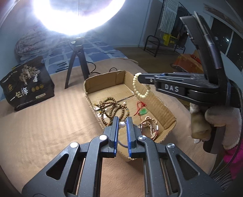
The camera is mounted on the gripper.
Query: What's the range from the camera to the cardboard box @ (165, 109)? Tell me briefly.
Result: Somewhere near 0.250 m.
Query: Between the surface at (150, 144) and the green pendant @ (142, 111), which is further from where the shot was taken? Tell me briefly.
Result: My answer is the green pendant @ (142, 111).
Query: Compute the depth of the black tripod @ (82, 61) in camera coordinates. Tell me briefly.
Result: Depth: 0.270 m.
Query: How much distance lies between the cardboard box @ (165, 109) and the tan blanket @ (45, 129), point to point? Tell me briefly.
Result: Straight line: 0.368 m.
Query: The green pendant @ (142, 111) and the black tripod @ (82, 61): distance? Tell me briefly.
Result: approx 0.253 m
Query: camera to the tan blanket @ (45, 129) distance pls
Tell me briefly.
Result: About 0.200 m from the camera.
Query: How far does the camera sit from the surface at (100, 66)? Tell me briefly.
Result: That's 0.463 m.
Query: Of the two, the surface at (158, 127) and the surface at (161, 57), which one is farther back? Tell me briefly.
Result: My answer is the surface at (161, 57).
